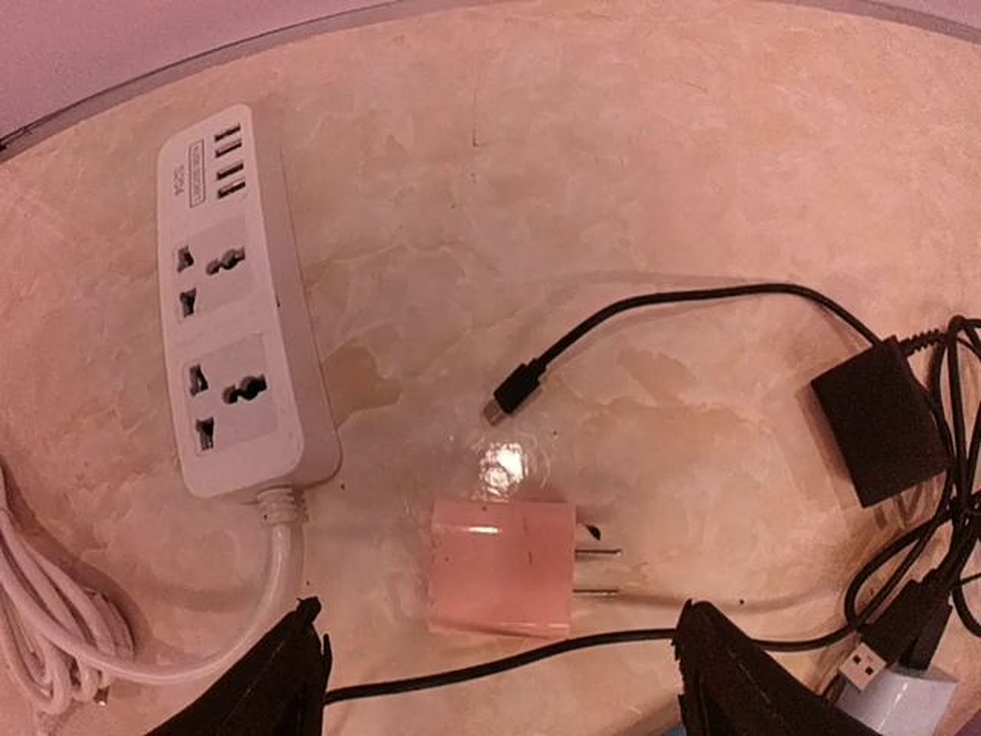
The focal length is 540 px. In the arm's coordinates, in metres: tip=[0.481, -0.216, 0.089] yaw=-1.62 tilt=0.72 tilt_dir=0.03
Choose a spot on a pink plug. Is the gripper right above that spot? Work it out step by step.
Pink plug: pixel (503, 565)
Going straight down, the gripper lands at: (510, 595)
Error right in the image ≈ -0.002 m
Error up in the image ≈ 0.009 m
Image right, in the arm's axes = (cos(yaw), sin(yaw)) = (cos(-1.62), sin(-1.62)) = (-0.049, -0.999)
Image up, in the arm's axes = (-sin(yaw), cos(yaw)) = (0.999, -0.049)
Move = error right × image right + error up × image up = -0.002 × (-0.049, -0.999) + 0.009 × (0.999, -0.049) = (0.009, 0.002) m
Target = tip + move = (0.481, -0.216) + (0.009, 0.002) = (0.490, -0.214) m
Distance to move = √(0.009² + 0.002²) = 0.009 m
Lined up (within 0.02 m)? 0.009 < 0.02, so yes
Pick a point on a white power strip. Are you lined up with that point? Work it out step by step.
White power strip: pixel (236, 345)
Going straight down, the gripper lands at: (510, 595)
Error right in the image ≈ -0.090 m
Error up in the image ≈ 0.078 m
Image right, in the arm's axes = (cos(yaw), sin(yaw)) = (cos(-1.62), sin(-1.62)) = (-0.049, -0.999)
Image up, in the arm's axes = (-sin(yaw), cos(yaw)) = (0.999, -0.049)
Move = error right × image right + error up × image up = -0.090 × (-0.049, -0.999) + 0.078 × (0.999, -0.049) = (0.082, 0.086) m
Target = tip + move = (0.481, -0.216) + (0.082, 0.086) = (0.563, -0.130) m
Distance to move = √(0.082² + 0.086²) = 0.119 m
Lined up (within 0.02 m)? 0.119 ≥ 0.02, so no
